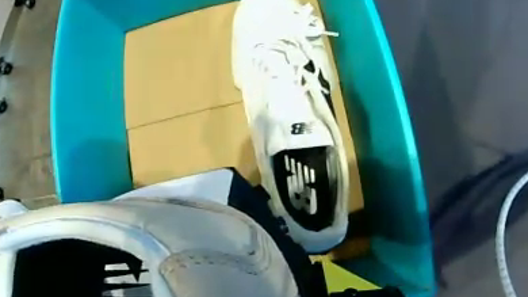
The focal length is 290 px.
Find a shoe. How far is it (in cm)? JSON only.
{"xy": [282, 69], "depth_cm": 24.8}
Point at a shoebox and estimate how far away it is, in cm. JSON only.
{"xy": [146, 110], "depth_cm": 32.5}
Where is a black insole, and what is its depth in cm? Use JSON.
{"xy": [306, 189], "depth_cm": 28.6}
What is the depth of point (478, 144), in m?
0.354
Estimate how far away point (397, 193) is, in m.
0.235
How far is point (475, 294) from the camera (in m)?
0.337
